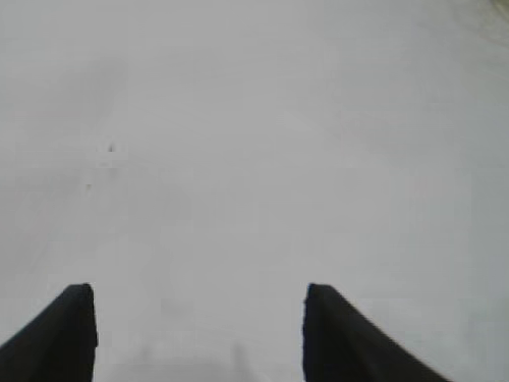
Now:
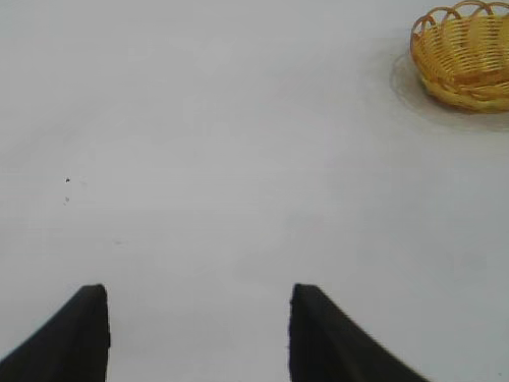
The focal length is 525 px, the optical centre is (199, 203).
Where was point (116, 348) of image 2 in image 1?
[184, 344]
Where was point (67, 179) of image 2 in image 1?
[107, 150]
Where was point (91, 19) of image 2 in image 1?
out of view
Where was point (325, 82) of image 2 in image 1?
out of view
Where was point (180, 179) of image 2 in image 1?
[233, 140]
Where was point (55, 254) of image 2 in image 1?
[109, 239]
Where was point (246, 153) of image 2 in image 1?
[307, 100]
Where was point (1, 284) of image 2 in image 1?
[60, 276]
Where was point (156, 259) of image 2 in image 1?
[215, 241]
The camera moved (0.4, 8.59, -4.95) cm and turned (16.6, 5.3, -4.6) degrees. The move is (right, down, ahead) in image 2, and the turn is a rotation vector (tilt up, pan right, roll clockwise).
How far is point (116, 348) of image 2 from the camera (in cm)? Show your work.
In image 1: (184, 344)
Lens distortion: small
Without the rotation = (184, 344) rotated by (-16.6, -5.3, 4.6) degrees = (110, 524)
Disparity in y = 524 − 348 = 176 px
Pixels from centre = 524 − 203 = 321 px
Depth = (focal length × move down − pixels from centre × move ahead) / disparity = (525 × 8.59 − 321 × (-4.95)) / 176 = (4509.75 − (-1588.95)) / 176 = 6098.7 / 176 = 34.7 cm
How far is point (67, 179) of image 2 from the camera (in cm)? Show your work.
In image 1: (107, 150)
Lens distortion: small
Without the rotation = (107, 150) rotated by (-16.6, -5.3, 4.6) degrees = (53, 294)
Disparity in y = 294 − 179 = 115 px
Pixels from centre = 294 − 203 = 91 px
Depth = (focal length × move down − pixels from centre × move ahead) / disparity = (525 × 8.59 − 91 × (-4.95)) / 115 = (4509.75 − (-450.45)) / 115 = 4960.2 / 115 = 43.1 cm
